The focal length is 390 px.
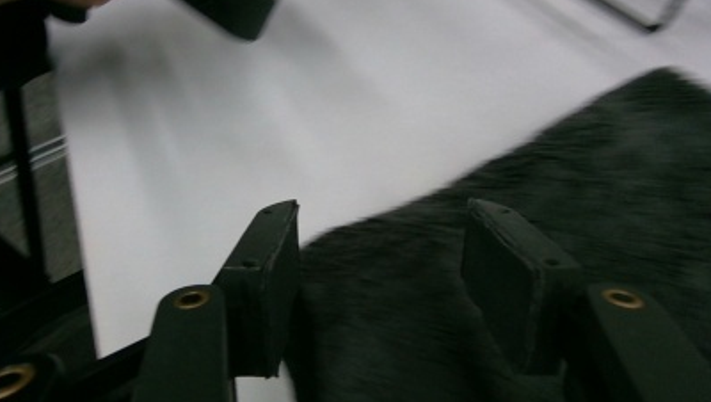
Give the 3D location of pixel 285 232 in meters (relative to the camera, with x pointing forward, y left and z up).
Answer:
(0.086, 0.016, -0.007)

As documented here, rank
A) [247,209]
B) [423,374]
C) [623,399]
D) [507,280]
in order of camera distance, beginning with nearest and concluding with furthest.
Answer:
[623,399] → [507,280] → [423,374] → [247,209]

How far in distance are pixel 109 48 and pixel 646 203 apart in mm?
313

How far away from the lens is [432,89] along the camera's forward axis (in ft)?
0.682

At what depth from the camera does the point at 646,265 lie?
0.144 metres

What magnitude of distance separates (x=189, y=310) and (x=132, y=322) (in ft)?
0.379

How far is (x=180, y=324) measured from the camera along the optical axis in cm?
5.8

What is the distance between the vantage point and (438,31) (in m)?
0.234

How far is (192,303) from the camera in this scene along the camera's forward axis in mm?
64

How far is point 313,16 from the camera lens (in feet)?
0.827

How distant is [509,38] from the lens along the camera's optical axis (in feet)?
0.738

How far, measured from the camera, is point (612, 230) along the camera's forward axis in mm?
153

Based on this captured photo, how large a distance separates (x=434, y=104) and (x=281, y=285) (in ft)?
0.495

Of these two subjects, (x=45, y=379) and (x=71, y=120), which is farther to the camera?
(x=71, y=120)

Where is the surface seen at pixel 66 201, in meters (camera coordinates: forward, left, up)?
(0.947, 0.721, -0.002)

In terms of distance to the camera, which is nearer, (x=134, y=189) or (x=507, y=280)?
(x=507, y=280)

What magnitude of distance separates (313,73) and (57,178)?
3.544ft

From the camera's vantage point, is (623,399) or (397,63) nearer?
(623,399)

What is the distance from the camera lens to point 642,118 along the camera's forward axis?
0.178 m

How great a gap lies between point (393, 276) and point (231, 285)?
0.085 meters

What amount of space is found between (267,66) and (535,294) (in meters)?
0.206

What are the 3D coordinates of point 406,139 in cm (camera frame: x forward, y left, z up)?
(19.1, -2.5, 3.0)

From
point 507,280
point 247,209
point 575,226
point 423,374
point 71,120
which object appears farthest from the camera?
point 71,120
